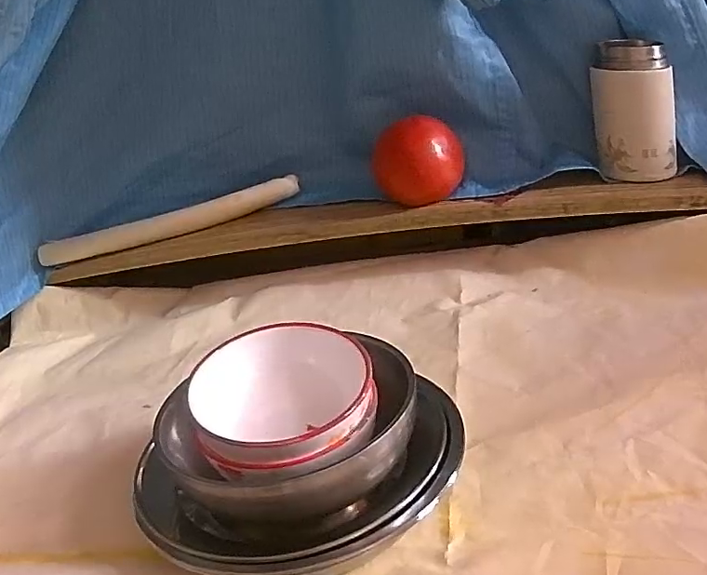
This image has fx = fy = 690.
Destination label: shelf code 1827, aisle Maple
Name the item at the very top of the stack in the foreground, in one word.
Bowl
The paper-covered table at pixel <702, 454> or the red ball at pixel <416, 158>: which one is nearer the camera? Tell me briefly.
The paper-covered table, I think.
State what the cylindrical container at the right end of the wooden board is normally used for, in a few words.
Holding drinks or food
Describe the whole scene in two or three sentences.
Several round dishes are stacked on a crumpled, cream-coloured covering in the foreground. Behind them, a wooden board holds a pale stick, a round red object and a light-coloured container with a metal neck. A blue cloth hangs at the back.
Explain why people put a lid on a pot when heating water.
A lid traps heat and steam, so the water boils sooner.
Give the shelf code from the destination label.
Shelf code 1827
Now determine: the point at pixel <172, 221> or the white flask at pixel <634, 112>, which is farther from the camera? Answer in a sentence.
The point at pixel <172, 221> is further.
